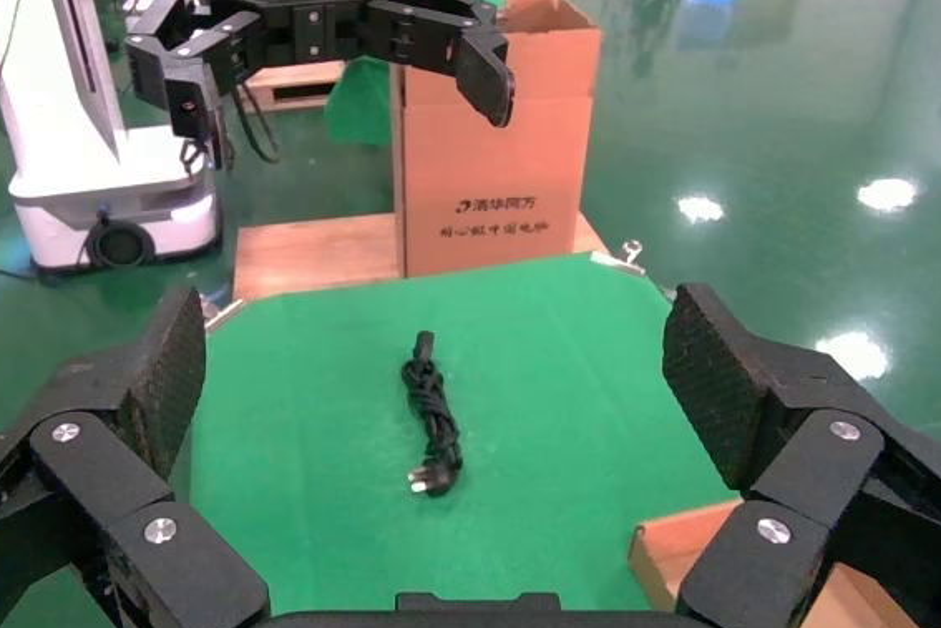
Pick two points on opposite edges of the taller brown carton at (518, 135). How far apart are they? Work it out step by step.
Real size ≈ 37.4 cm
Edges: (400, 135), (588, 135)
Size in pixels = 588 - 400 = 188 px
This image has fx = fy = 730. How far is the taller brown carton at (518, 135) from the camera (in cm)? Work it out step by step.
Distance from the camera = focal length · real size / size in pixels = 730 · 37.4 / 188 = 145.2 cm
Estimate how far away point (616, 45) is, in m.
3.244
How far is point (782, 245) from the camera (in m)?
1.959
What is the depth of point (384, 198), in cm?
242.3
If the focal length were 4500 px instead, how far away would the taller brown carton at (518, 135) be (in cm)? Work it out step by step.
Distance from the camera = focal length · real size / size in pixels = 4500 · 37.4 / 188 = 895.2 cm
